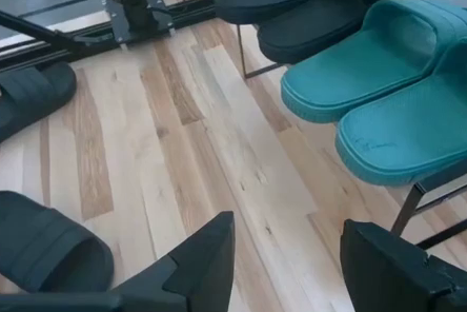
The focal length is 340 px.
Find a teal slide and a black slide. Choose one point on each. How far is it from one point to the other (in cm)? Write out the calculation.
Teal slide: at (385, 58), depth ≈ 36.2 cm
Black slide: at (51, 254), depth ≈ 39.6 cm
Difference in the image plane ≈ 43.6 cm
Depth difference = 39.6 − 36.2 = 3.4 cm
Straight-line distance = √(difference in the image plane² + depth difference²) = √(43.6² + 3.4²) = 43.7 cm
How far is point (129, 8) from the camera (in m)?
0.697
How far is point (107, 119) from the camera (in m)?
0.603
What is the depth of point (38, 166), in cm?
55.3
